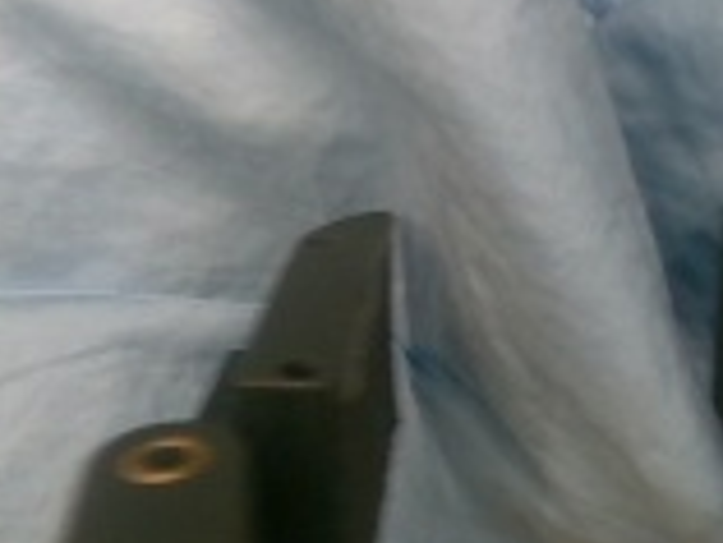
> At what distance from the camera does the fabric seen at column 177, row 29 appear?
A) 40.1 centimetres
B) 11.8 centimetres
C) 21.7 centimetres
B
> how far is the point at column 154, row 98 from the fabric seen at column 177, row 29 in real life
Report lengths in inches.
0.4 inches
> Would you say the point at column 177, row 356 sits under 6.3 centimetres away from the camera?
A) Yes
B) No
B
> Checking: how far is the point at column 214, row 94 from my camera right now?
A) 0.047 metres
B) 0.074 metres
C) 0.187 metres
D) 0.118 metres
D
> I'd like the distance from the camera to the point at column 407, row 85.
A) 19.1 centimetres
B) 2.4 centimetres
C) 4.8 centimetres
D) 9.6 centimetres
D
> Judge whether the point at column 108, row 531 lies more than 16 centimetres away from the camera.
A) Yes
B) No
B
